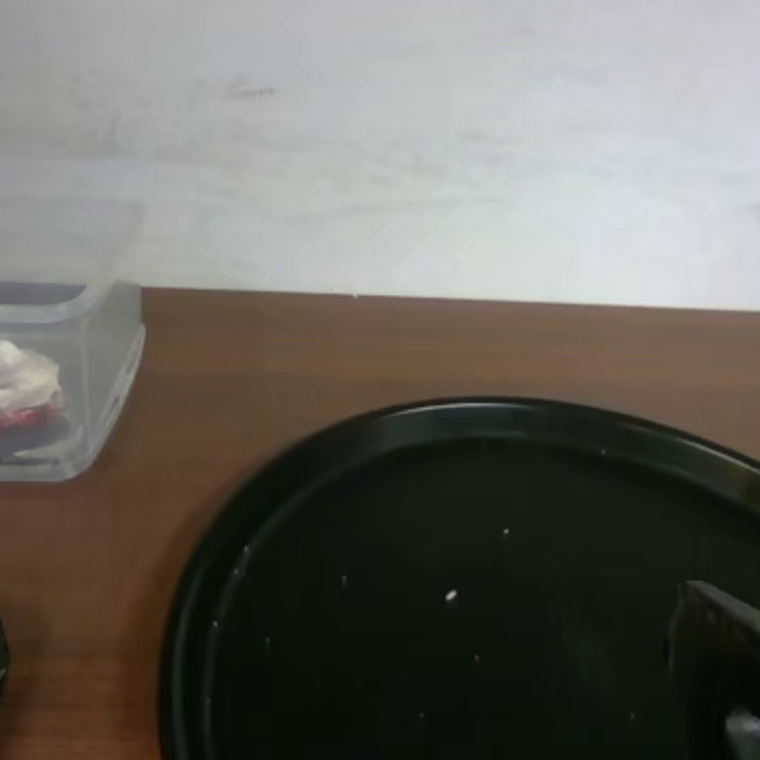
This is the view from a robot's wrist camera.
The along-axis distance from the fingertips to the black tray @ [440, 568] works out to 0.190 m.
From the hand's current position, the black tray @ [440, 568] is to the right.
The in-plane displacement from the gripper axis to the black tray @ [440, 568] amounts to 0.048 m to the right and 0.158 m down.
